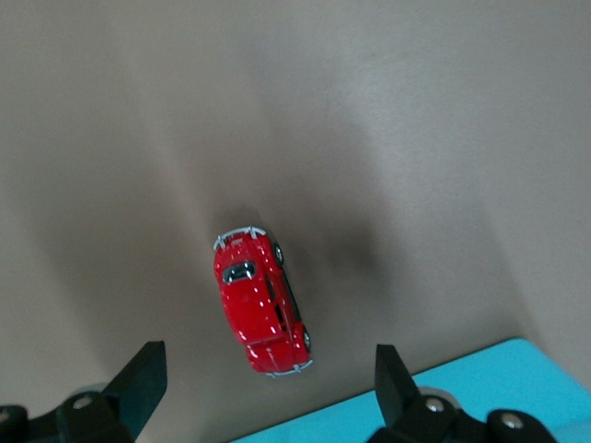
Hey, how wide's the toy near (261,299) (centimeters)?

4.6 cm

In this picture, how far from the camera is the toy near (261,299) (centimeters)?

22.6 cm

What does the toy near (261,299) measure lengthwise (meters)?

0.106 m

